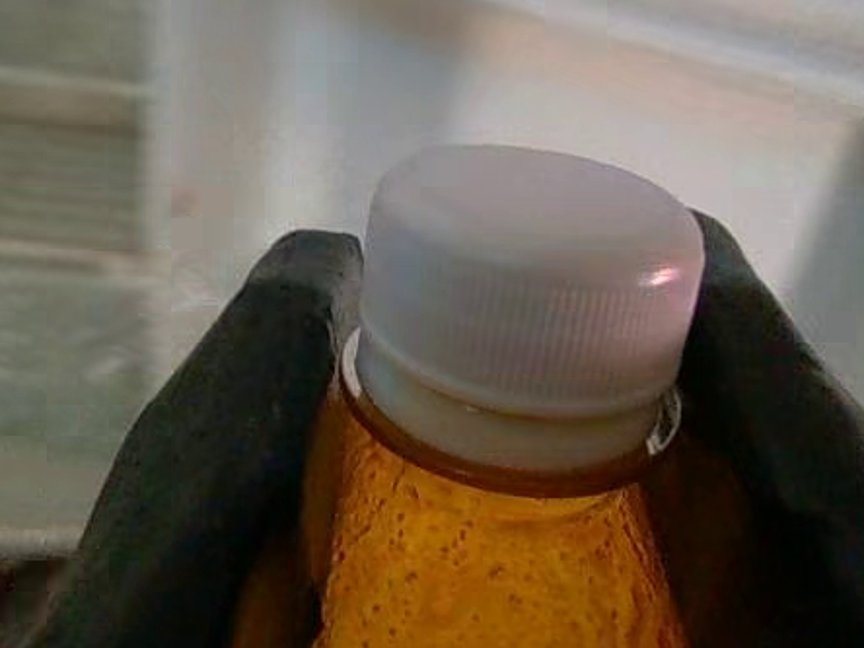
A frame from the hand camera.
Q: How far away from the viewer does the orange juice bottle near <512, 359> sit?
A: The camera is 6.1 cm from the orange juice bottle near <512, 359>.
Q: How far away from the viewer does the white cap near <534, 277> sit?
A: The camera is 6.0 cm from the white cap near <534, 277>.
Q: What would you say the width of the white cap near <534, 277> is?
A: Best guess: 2.7 cm.
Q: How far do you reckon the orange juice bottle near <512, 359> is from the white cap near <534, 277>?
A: That's roughly 0.7 cm.
